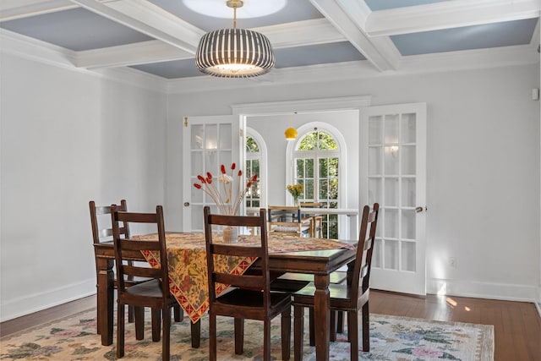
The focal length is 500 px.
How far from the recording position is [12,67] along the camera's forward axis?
4660 mm

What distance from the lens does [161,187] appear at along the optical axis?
6.80 metres

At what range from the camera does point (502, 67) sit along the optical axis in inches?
206

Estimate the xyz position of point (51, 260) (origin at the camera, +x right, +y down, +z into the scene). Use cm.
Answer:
(-222, 81, 508)

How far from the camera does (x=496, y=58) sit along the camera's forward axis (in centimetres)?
522

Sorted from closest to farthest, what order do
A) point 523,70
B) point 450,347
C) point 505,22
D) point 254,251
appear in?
point 254,251 < point 450,347 < point 505,22 < point 523,70

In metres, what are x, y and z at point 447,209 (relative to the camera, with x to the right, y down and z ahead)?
(1.92, 0.31, 5.45)

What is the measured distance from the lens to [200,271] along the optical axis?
327cm

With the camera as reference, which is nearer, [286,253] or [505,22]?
[286,253]

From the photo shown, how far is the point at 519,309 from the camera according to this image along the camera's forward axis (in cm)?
477

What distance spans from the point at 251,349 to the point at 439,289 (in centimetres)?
272

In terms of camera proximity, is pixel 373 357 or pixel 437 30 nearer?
pixel 373 357

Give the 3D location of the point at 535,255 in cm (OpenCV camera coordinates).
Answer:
(269, 76, 509)

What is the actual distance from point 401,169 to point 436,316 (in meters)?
1.70

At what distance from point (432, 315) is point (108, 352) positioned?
2828 millimetres

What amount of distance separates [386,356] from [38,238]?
347cm

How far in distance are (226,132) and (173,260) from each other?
3441mm

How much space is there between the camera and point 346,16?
387 cm

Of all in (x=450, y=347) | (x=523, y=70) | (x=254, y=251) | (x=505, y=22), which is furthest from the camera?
(x=523, y=70)

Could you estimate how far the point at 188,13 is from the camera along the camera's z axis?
4086mm

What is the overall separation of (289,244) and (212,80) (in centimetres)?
367

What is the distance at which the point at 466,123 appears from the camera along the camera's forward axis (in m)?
5.38

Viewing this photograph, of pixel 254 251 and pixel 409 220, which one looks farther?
pixel 409 220
